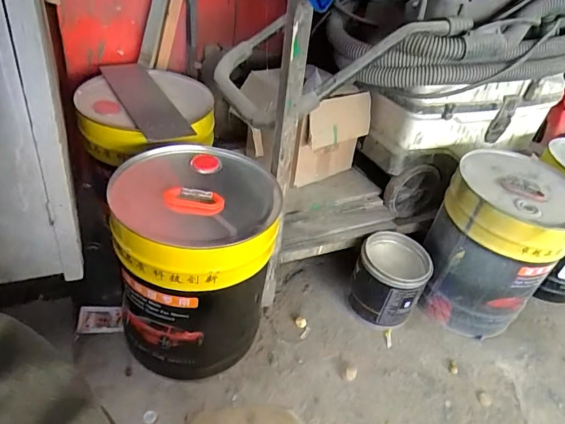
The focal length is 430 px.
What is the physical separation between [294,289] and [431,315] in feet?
1.06

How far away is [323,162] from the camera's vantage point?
99.7 centimetres

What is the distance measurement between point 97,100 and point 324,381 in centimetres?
67.9

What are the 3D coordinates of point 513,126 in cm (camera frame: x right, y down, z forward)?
(55.7, -20.5, 101.0)

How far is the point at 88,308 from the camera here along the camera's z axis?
85.9cm

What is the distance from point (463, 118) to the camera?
905 millimetres

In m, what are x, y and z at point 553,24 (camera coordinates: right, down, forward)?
(0.526, -0.363, 0.811)

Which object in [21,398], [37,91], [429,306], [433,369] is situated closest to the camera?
[21,398]

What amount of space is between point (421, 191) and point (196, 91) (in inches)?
21.75

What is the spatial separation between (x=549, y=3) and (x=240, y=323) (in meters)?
0.82

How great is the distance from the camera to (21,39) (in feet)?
1.54

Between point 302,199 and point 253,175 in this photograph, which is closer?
point 253,175

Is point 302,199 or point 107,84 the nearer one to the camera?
point 107,84

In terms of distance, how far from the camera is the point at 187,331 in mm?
697

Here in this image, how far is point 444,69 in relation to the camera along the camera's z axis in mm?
784

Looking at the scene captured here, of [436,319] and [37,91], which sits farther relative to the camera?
[436,319]

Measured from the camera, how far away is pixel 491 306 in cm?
88.9

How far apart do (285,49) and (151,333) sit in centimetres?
49.6

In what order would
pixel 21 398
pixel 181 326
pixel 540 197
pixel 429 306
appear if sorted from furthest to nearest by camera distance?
pixel 429 306
pixel 540 197
pixel 181 326
pixel 21 398

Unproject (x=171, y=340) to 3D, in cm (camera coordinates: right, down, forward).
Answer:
(-18.0, 21.0, 71.1)

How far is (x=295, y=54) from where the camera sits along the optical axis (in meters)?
0.60

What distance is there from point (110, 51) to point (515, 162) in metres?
0.90

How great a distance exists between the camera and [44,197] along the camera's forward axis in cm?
58.5
